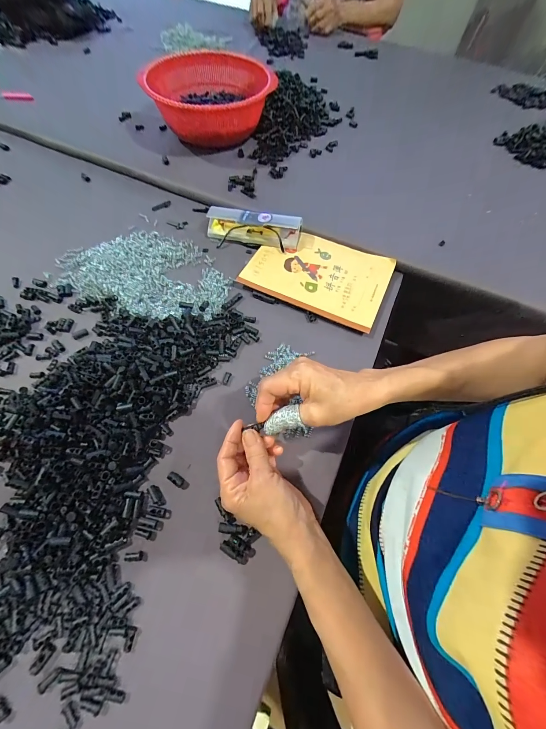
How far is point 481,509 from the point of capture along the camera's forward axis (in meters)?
0.211

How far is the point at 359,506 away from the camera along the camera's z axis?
0.339 m

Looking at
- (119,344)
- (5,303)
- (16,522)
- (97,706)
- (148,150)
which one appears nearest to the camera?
(97,706)

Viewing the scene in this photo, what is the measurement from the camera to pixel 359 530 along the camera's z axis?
0.321 metres

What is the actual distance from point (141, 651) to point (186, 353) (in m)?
0.291

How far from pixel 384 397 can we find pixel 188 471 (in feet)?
0.747

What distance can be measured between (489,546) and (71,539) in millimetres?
354

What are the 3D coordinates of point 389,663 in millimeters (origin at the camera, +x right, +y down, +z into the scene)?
(86, 220, 212)

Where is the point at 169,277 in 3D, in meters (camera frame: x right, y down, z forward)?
(-0.161, -0.136, 0.449)

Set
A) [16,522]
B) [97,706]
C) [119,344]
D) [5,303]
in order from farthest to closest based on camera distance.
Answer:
1. [5,303]
2. [119,344]
3. [16,522]
4. [97,706]

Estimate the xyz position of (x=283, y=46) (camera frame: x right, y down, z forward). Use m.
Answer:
(0.030, -0.914, 0.830)

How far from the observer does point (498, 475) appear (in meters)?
0.217

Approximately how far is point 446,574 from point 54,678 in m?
0.330

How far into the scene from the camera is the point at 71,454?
31.0 cm

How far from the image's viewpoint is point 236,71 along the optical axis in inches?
23.60

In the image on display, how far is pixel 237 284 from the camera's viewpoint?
17.52 inches

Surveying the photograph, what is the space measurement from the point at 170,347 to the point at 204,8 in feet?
4.344

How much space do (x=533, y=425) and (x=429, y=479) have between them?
0.323 ft

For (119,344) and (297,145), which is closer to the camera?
(119,344)

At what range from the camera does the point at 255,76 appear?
1.966 ft

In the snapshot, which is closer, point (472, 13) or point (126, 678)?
point (126, 678)

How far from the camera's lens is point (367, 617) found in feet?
0.768

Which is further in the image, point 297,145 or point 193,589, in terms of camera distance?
point 297,145
